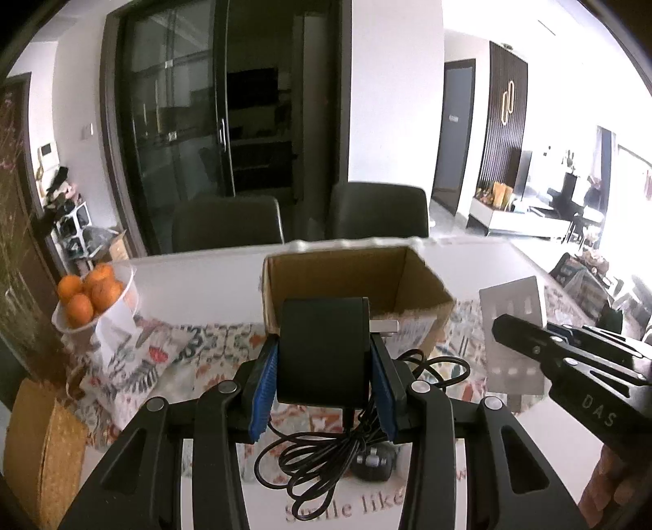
[request] Estimate the distance that separates the black power adapter at x=324, y=351 and the dark plug at x=373, y=465.
A. 0.155m
B. 0.244m
C. 0.098m
D. 0.062m
[reply] B. 0.244m
[request] Note to self: check how much farther the dark plug at x=373, y=465 is from the camera than point x=203, y=416.
A. 0.561m
B. 0.315m
C. 0.177m
[reply] C. 0.177m
[request] How much distance lies between point x=203, y=416 and point x=423, y=196, point to point?
A. 0.976m
B. 1.849m
C. 3.502m
D. 6.633m
[reply] A. 0.976m
[request] What's the z-distance of the black power adapter at x=324, y=351 from the camera?
A. 0.198m
B. 0.108m
[reply] B. 0.108m
[request] Please identify which of point x=409, y=181 and point x=354, y=323 is nearest the camera.
A. point x=409, y=181
B. point x=354, y=323
[reply] B. point x=354, y=323
[request] What depth would a depth sensor at the camera report for point x=475, y=234?
A. 3.493m
B. 2.481m
[reply] B. 2.481m
[request] What's the straight distance from point x=354, y=323 over to point x=455, y=168?
A. 3.963m
B. 2.408m
[reply] A. 3.963m
